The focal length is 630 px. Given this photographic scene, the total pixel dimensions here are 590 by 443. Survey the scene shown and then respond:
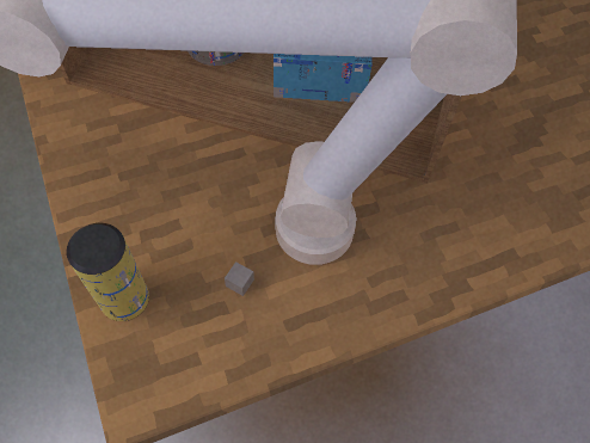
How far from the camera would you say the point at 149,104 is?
0.826 metres

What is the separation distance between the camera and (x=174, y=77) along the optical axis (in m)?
0.847

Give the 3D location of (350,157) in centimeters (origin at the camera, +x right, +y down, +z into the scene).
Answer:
(5.0, -5.8, 56.1)

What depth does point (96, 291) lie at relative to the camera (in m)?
0.613

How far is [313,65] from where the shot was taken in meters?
0.776

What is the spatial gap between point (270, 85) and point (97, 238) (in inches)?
14.11

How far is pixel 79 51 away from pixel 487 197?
564mm

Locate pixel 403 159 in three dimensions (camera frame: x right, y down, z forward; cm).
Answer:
(13.7, -7.9, 79.3)

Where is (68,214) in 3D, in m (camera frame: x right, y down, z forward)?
(-0.267, -0.009, 0.750)

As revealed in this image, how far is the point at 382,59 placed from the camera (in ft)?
2.866

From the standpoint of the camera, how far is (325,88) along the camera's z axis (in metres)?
0.814

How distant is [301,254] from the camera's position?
2.320 feet

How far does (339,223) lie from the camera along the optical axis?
64.5cm

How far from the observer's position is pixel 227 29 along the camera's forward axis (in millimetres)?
455
